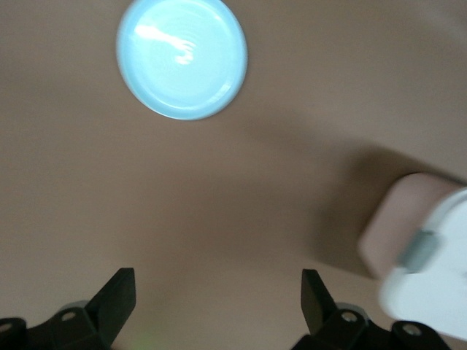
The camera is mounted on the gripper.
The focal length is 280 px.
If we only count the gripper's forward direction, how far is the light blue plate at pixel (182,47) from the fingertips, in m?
approximately 0.282m
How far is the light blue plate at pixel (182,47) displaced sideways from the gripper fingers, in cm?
7.0cm to the left
